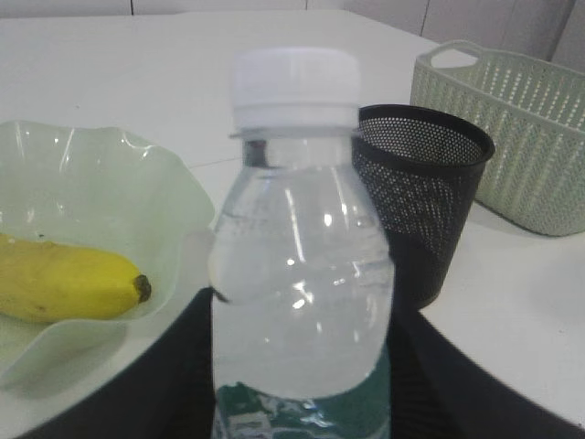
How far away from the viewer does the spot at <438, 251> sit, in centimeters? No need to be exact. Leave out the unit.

26

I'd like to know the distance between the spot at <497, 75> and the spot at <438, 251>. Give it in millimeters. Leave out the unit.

311

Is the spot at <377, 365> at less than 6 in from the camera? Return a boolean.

True

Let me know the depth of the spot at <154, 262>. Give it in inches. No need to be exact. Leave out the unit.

10

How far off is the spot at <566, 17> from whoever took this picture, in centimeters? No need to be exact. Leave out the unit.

147

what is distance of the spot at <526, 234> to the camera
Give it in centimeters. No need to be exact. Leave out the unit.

36

